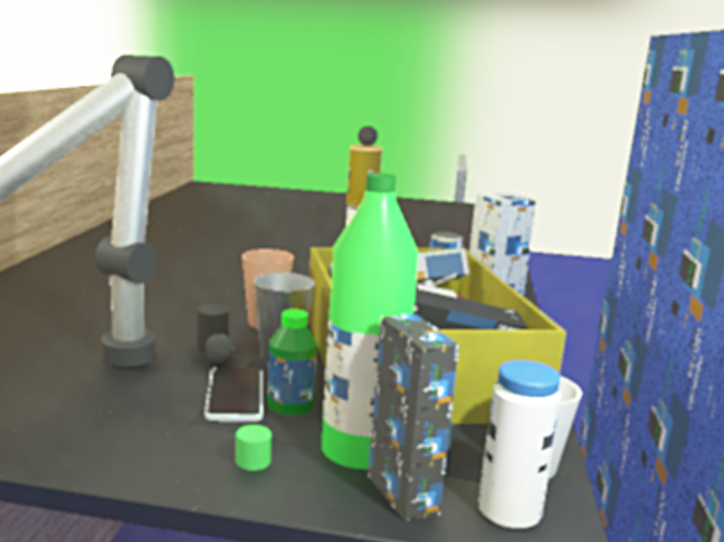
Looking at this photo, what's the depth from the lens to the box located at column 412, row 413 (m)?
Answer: 0.705 m from the camera.
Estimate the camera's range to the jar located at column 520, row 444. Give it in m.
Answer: Around 0.706 m.
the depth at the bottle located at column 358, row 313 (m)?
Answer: The bottle located at column 358, row 313 sits about 0.770 m away.
